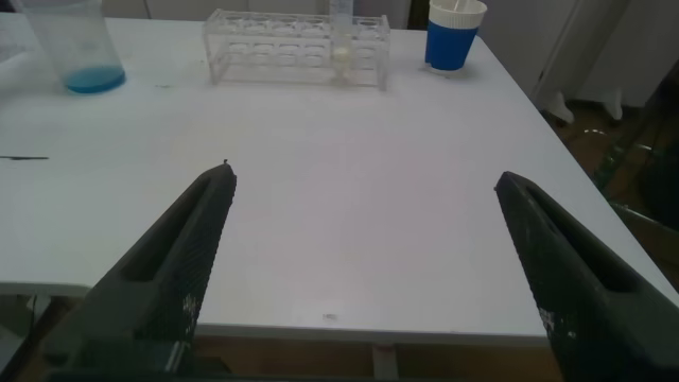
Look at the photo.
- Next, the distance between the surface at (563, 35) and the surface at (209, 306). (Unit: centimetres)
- 168.3 cm.
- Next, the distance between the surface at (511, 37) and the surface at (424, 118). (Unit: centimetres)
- 132.6 cm.
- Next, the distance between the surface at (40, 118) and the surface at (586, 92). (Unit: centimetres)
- 217.7 cm.
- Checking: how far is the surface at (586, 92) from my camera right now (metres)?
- 1.765 m.
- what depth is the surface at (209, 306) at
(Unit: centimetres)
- 24.1 cm.
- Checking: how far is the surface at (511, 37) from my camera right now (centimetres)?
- 144.0 cm.
